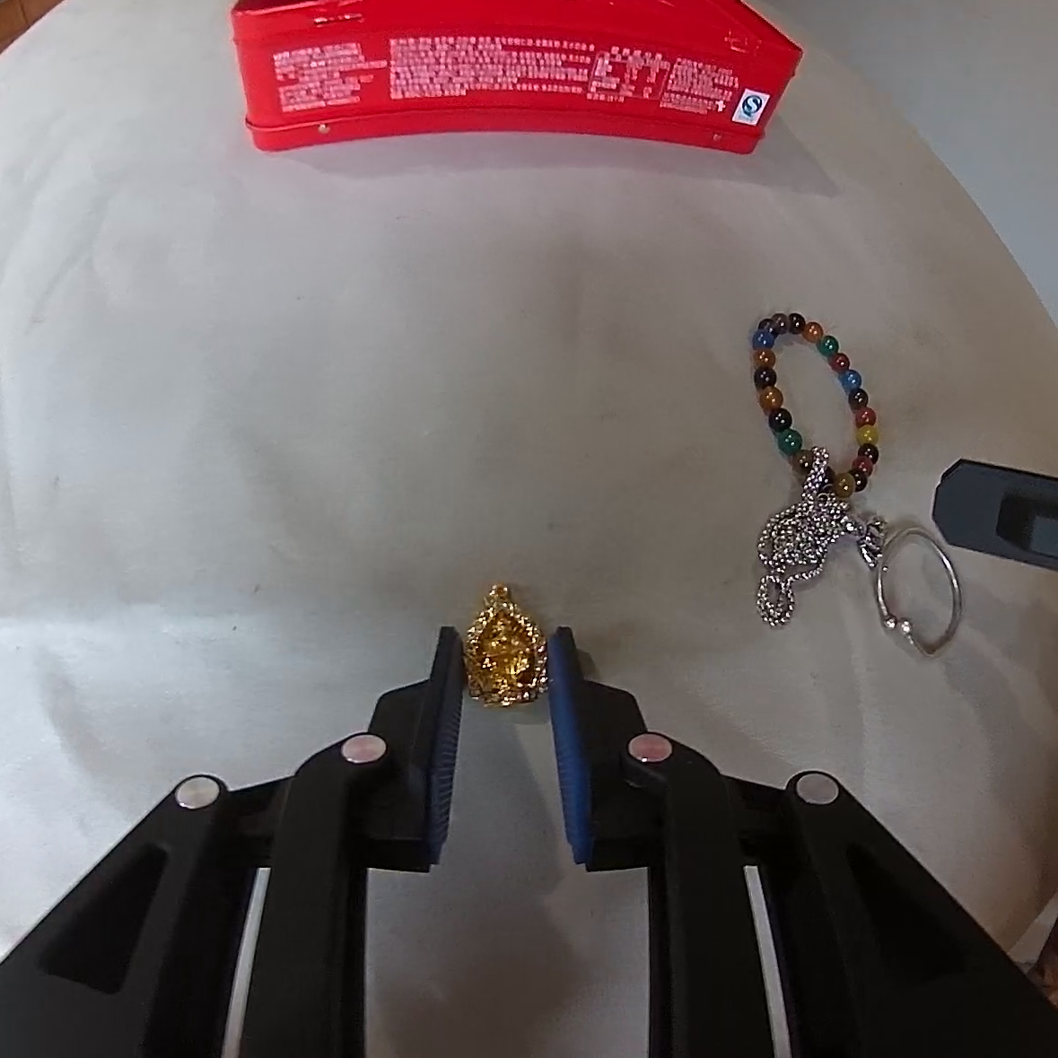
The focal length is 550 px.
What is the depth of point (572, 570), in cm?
13.6
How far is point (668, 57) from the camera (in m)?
0.17
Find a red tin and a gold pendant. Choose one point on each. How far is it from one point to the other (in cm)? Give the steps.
Red tin: at (504, 72), depth: about 17.0 cm
Gold pendant: at (502, 662), depth: about 12.2 cm
Difference in the image plane: about 20.7 cm
Depth difference = 17.0 - 12.2 = 4.8 cm
Straight-line distance = sqrt(difference in the image plane^2 + depth difference^2) = sqrt(20.7^2 + 4.8^2) = 21.2 cm
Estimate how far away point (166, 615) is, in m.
0.12
